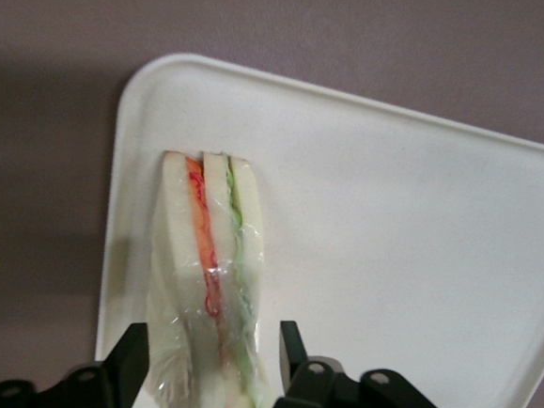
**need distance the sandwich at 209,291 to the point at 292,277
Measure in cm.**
It comes to 9.0 cm.

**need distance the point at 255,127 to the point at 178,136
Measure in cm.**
It comes to 4.3 cm.

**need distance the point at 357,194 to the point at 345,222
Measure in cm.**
It comes to 2.0 cm.

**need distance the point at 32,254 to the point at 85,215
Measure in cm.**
It comes to 3.7 cm.

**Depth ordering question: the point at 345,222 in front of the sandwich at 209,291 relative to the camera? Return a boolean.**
false

